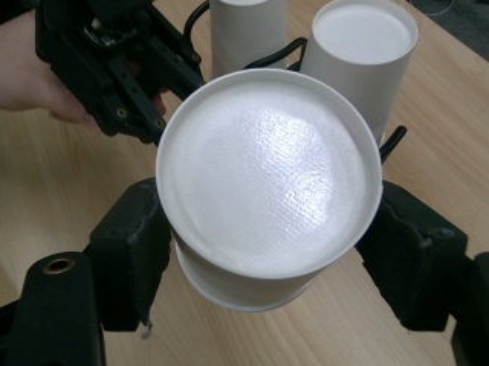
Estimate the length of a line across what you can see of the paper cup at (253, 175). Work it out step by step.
Real span ~ 5.5 cm
Edge pixels: (187, 101), (332, 262)
Apparent span = sqrt((332 - 187)**2 + (262 - 101)**2) = 217 px
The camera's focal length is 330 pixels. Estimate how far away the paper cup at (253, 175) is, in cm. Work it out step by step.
Distance = focal length * real span / apparent span = 330 * 5.5 / 217 = 8.4 cm
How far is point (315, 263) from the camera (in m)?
0.076
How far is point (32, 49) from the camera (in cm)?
22.2
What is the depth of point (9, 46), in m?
0.226
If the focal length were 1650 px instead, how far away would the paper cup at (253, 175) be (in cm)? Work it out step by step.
Distance = focal length * real span / apparent span = 1650 * 5.5 / 217 = 41.8 cm
